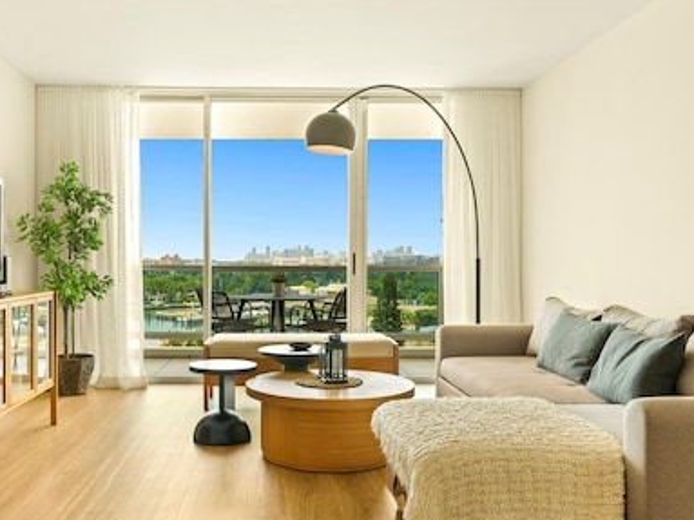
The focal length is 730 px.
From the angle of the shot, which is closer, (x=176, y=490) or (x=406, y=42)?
(x=176, y=490)

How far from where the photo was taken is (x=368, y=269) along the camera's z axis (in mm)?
6585

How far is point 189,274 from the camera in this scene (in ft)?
23.5

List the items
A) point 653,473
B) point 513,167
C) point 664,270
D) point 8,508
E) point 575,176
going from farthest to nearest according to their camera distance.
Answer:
point 513,167 → point 575,176 → point 664,270 → point 8,508 → point 653,473

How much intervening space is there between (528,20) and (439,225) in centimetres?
223

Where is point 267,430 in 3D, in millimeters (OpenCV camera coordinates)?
(-427, 909, 3822)

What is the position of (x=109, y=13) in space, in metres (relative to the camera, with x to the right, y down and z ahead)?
(-1.44, -1.49, 4.32)

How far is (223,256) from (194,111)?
67.4 inches

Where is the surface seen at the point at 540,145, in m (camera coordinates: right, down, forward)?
(1.57, -0.93, 6.14)

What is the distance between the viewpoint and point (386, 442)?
2860 mm

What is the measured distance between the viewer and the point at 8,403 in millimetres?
3803

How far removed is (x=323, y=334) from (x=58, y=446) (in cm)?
267

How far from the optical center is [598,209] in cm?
512

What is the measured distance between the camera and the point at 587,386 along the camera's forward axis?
12.4 ft

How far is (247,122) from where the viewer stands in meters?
7.20

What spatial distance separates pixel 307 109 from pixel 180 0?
9.22ft

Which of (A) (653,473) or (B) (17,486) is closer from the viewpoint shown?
(A) (653,473)

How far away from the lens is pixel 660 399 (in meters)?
2.38

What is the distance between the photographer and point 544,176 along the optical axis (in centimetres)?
607

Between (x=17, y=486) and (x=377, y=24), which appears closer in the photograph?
(x=17, y=486)

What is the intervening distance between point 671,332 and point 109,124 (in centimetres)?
458

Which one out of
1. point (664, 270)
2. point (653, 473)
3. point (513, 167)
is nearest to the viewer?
point (653, 473)

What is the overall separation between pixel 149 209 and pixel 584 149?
147 inches
